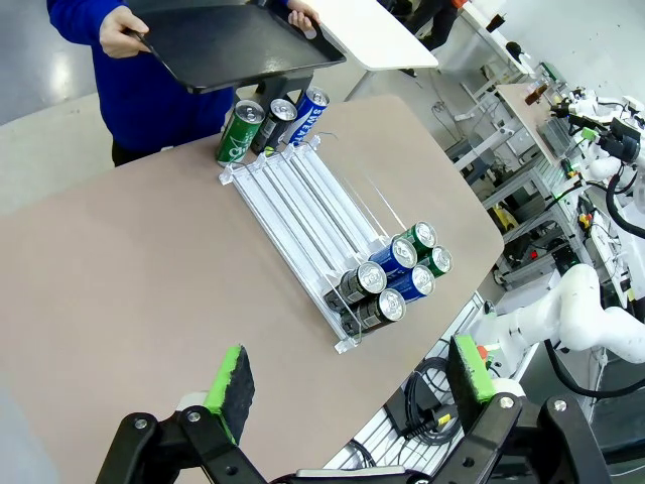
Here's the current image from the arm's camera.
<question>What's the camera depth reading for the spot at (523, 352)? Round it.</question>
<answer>Approximately 0.9 m</answer>
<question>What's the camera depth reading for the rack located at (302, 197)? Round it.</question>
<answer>Approximately 0.7 m</answer>
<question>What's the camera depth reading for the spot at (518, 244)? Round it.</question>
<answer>Approximately 2.4 m</answer>
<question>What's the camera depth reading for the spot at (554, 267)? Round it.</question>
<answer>Approximately 2.2 m</answer>
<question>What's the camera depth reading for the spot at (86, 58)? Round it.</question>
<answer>Approximately 1.6 m</answer>
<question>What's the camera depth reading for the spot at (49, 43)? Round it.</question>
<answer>Approximately 1.5 m</answer>
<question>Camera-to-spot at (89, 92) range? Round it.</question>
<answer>Approximately 1.5 m</answer>
